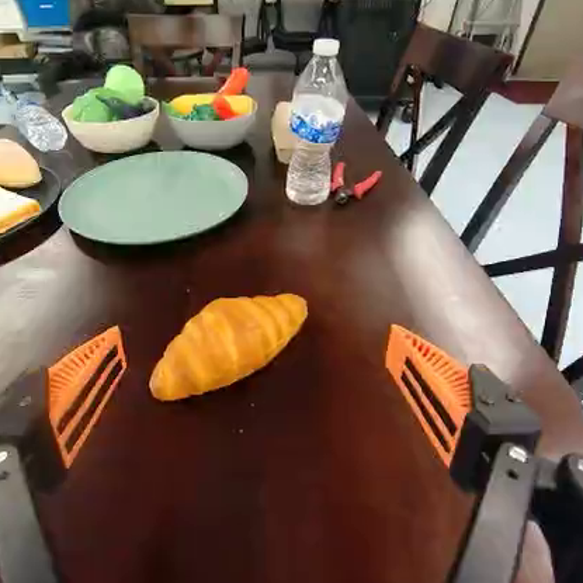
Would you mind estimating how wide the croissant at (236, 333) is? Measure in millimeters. The true width of the croissant at (236, 333) is 61 mm.
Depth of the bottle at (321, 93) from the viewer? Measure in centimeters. In camera coordinates, the bottle at (321, 93) has a depth of 37.1 cm.
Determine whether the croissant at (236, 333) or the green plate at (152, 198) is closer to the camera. Of the croissant at (236, 333) and the green plate at (152, 198), the one in front from the camera's view is the croissant.
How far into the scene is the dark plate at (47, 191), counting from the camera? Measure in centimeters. From the lens, the dark plate at (47, 191) is about 47.8 cm away.
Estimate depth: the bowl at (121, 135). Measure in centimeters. Looking through the camera, the bowl at (121, 135) is about 55.5 cm away.
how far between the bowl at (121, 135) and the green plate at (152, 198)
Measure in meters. The straight-line distance between the bowl at (121, 135) and the green plate at (152, 198) is 0.171 m.
